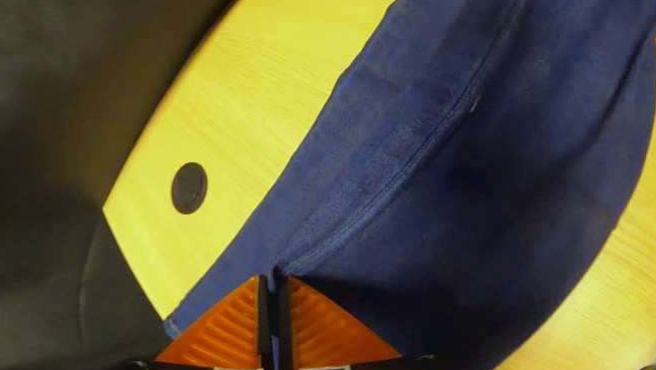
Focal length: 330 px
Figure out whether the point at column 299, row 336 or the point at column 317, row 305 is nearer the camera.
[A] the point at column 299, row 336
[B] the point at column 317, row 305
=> [A]
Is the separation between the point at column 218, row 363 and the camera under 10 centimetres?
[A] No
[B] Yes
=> [B]
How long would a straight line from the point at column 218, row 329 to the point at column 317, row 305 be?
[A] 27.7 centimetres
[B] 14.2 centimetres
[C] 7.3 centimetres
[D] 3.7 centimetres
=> [D]
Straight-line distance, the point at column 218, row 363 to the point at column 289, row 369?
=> 2.0 centimetres
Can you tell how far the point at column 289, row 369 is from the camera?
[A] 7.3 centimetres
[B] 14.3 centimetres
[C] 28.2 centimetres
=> [A]
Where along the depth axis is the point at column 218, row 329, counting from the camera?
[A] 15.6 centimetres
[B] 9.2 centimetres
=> [B]
